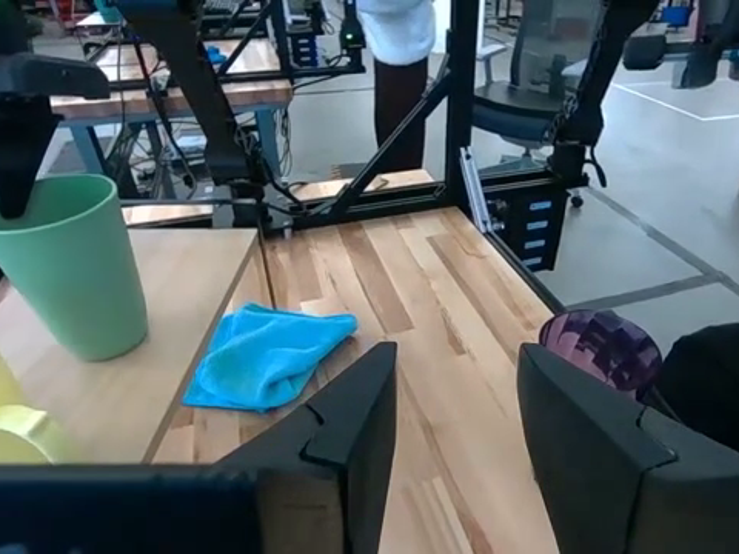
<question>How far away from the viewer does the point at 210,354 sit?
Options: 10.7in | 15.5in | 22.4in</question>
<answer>22.4in</answer>
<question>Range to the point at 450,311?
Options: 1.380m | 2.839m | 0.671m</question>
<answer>0.671m</answer>
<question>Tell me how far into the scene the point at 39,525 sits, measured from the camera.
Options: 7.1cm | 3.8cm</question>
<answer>3.8cm</answer>
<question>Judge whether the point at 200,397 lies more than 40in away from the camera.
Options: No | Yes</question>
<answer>No</answer>
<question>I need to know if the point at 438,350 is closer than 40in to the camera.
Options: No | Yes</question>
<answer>Yes</answer>
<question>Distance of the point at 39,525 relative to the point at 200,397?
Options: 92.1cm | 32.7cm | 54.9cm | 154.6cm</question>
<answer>54.9cm</answer>
